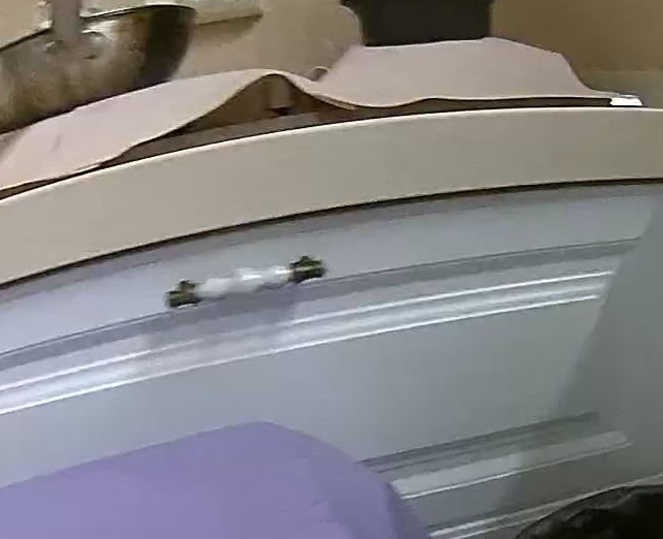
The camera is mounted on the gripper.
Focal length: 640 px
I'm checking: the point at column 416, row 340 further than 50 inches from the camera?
No

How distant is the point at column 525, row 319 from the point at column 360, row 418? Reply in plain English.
Straight-line distance, the point at column 360, row 418 to the point at column 525, row 319: 6.3 inches.

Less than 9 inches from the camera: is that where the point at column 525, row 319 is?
No

